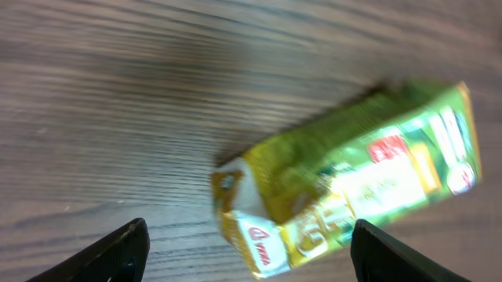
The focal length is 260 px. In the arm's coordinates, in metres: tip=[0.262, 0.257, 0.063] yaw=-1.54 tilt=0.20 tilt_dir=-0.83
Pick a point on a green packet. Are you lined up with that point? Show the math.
Green packet: pixel (380, 159)
Where the gripper would land: (234, 172)
Gap right in the picture ≈ 0.070 m
Gap up in the picture ≈ 0.015 m
Picture right, in the arm's axes = (cos(yaw), sin(yaw)) = (cos(-1.54), sin(-1.54)) = (0.031, -1.000)
Picture up, in the arm's axes = (-sin(yaw), cos(yaw)) = (1.000, 0.031)
Move = gap right · picture right + gap up · picture up = 0.070 · (0.031, -1.000) + 0.015 · (1.000, 0.031) = (0.017, -0.070) m
Goal = tip + move = (0.262, 0.257) + (0.017, -0.070) = (0.279, 0.187) m
Distance to move = √(0.017² + (-0.070)²) = 0.072 m
Lined up (within 0.02 m)? 0.072 ≥ 0.02, so no
